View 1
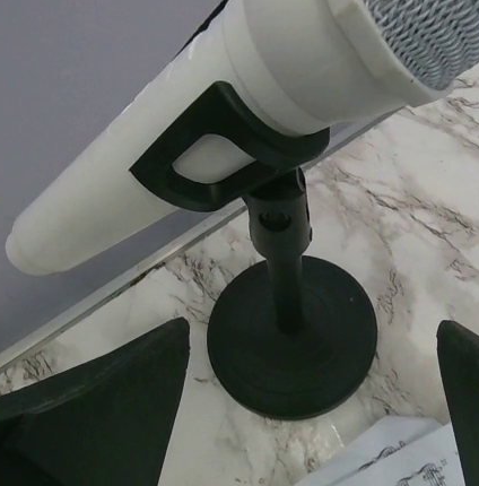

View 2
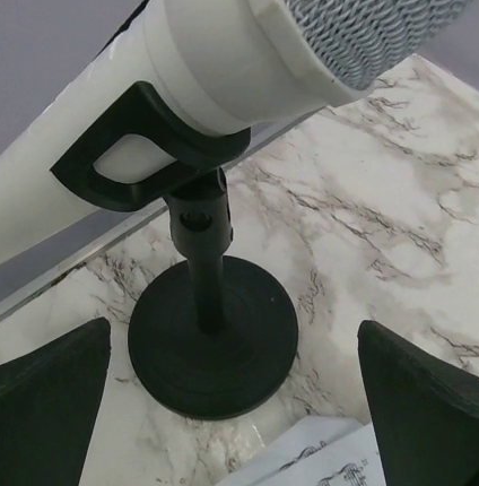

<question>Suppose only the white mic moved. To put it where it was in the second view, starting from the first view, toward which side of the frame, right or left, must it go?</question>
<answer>Left.</answer>
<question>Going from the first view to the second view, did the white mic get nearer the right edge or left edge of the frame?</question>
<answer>Left edge.</answer>
